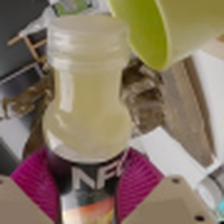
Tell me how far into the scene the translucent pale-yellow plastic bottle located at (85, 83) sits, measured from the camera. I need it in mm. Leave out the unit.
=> 89
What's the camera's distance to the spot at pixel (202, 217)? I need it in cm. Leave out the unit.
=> 8.0
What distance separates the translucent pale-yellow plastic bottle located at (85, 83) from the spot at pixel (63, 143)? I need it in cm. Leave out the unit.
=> 3.2
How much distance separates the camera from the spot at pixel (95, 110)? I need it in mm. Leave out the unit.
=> 97
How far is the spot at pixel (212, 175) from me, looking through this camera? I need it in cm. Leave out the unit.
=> 30.9
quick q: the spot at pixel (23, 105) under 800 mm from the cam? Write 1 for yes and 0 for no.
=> 1
